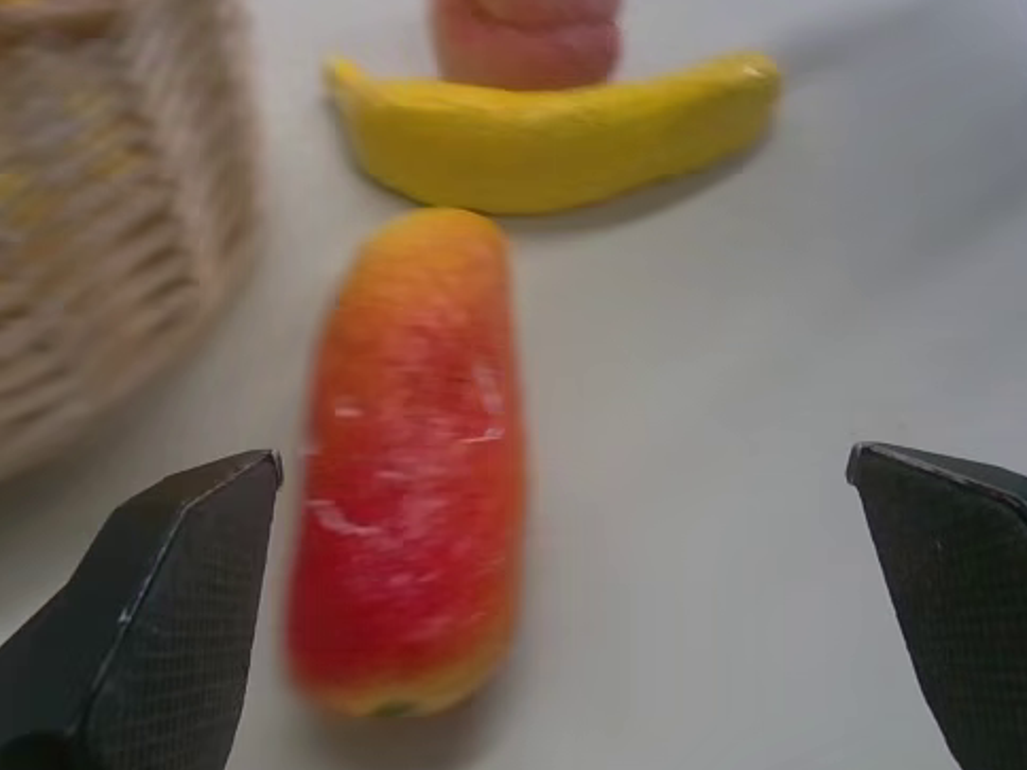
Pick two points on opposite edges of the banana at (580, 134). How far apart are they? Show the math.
Actual size ≈ 13.4 cm
Edges: (352, 138), (763, 131)
Apparent size = sqrt((763 - 352)^2 + (138 - 131)^2) = 411 px
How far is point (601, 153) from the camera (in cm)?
24.8
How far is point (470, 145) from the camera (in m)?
0.243
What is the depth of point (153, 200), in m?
0.154
